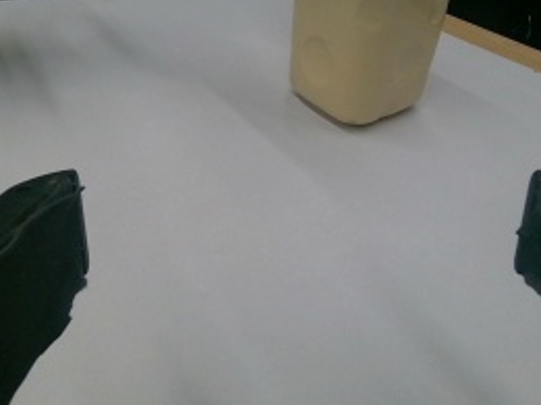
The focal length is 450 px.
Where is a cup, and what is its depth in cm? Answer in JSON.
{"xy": [367, 32], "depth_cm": 26.9}
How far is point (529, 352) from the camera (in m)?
0.187
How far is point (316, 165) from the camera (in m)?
0.284
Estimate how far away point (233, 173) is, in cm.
27.5
